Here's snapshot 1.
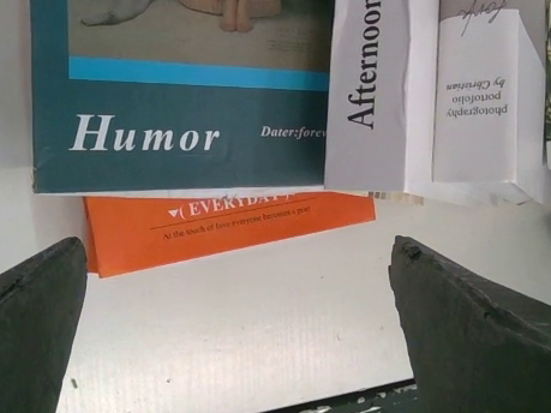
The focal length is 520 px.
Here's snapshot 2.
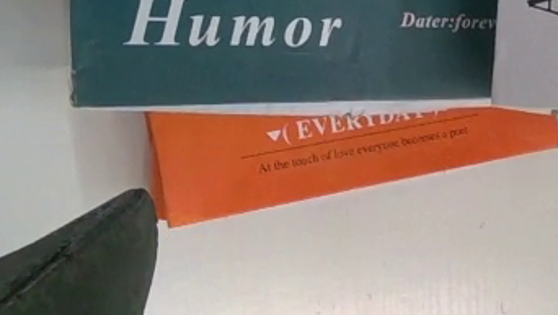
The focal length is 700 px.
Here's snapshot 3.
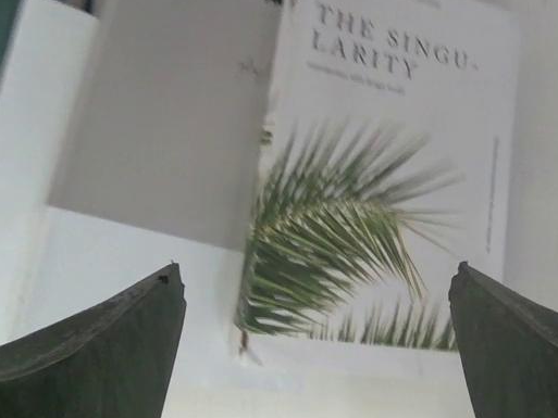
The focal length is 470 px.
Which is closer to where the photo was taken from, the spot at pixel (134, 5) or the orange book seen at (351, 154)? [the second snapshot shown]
Between the spot at pixel (134, 5) and the orange book seen at (351, 154), the one closer to the camera is the spot at pixel (134, 5).
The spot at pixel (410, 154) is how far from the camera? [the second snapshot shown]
The spot at pixel (410, 154) has a depth from the camera of 0.292 m.
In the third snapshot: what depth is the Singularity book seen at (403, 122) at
The Singularity book seen at (403, 122) is at a depth of 0.304 m.
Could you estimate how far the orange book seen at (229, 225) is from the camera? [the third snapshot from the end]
Looking through the camera, the orange book seen at (229, 225) is about 0.301 m away.
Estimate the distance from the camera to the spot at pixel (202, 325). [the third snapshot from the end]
The spot at pixel (202, 325) appears at a camera distance of 0.325 m.
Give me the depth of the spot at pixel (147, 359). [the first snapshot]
From the lens, the spot at pixel (147, 359) is about 0.311 m away.
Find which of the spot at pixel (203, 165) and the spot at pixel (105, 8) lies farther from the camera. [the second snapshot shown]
Checking the spot at pixel (203, 165) against the spot at pixel (105, 8), the farther from the camera turns out to be the spot at pixel (203, 165).
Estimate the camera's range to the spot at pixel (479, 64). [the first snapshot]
The z-distance from the camera to the spot at pixel (479, 64) is 0.264 m.
